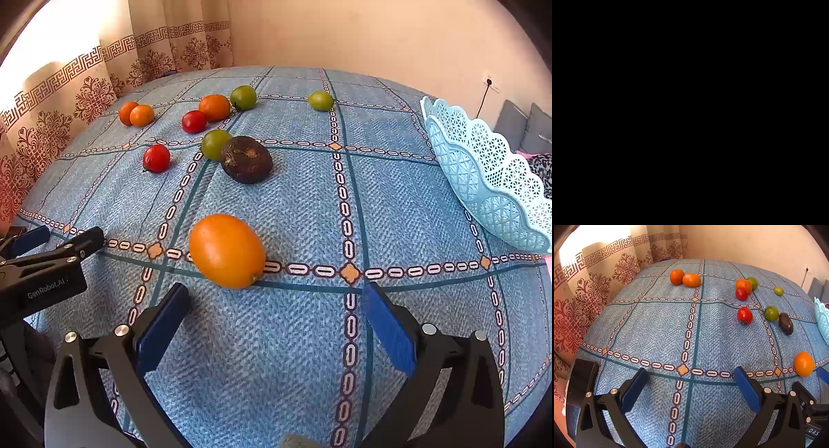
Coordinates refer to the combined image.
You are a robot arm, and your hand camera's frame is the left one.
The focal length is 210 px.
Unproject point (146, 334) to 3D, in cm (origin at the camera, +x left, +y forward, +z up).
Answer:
(5.0, 6.4, -4.2)

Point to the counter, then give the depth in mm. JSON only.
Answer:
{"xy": [310, 345], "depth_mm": 96}

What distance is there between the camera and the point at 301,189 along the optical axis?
0.521ft

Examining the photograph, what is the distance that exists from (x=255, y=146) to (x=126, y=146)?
0.611 ft

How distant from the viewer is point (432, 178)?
0.538ft

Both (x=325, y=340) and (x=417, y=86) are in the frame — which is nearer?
(x=325, y=340)

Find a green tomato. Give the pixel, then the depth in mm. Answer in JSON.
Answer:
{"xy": [243, 97], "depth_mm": 232}

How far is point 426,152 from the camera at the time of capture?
0.191 metres

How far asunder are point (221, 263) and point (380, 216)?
4.53 inches

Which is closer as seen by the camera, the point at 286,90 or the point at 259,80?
the point at 286,90

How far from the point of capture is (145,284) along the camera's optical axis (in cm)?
11.5

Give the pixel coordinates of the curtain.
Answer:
(45, 114)

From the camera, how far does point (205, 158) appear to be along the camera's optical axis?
0.597 feet

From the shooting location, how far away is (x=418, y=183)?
0.160 metres

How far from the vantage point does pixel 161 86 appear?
1.178 ft

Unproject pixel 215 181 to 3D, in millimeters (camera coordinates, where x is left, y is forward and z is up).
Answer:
(47, 166, 36)

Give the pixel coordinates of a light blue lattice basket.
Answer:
(490, 179)

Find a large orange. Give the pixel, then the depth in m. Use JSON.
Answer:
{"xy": [226, 251], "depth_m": 0.098}

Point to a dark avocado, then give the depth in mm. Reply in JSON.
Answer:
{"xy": [246, 159], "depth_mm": 151}

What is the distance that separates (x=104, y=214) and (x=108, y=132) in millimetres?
219

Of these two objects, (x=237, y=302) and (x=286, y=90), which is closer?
(x=237, y=302)

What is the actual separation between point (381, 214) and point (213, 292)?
12.7 centimetres

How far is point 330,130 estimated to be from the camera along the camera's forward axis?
8.39 inches
